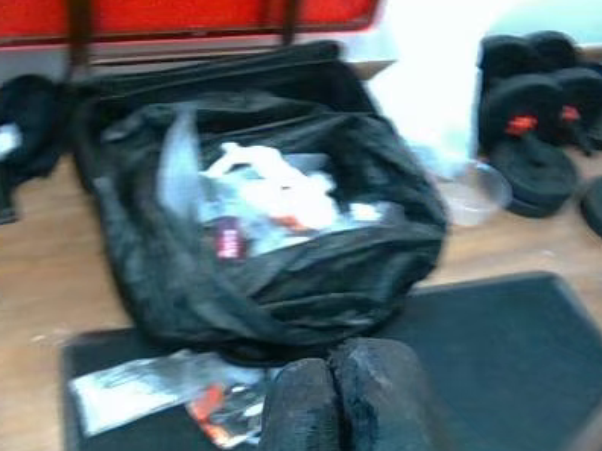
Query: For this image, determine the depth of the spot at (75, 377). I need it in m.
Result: The depth is 0.870 m.
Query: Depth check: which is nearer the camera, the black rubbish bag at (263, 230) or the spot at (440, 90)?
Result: It's the black rubbish bag at (263, 230).
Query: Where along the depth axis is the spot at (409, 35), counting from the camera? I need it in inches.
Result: It's roughly 51.8 in from the lens.
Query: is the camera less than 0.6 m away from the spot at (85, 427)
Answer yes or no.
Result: no
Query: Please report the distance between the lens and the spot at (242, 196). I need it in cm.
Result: It's about 93.2 cm away.
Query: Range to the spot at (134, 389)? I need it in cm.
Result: It's about 85.9 cm away.
